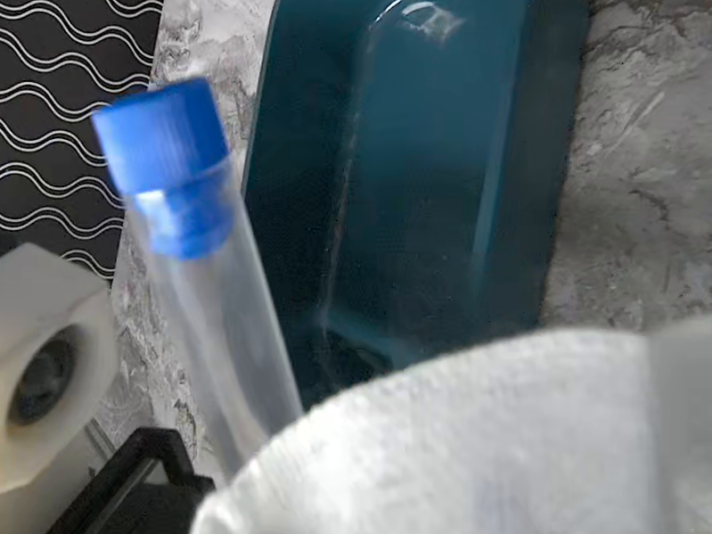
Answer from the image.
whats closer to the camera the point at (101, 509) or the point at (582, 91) The point at (101, 509).
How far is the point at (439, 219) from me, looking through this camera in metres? 0.311m.
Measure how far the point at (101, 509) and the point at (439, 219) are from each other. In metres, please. 0.212m.
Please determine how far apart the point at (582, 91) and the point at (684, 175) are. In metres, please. 0.055m.
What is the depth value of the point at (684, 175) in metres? 0.232m.
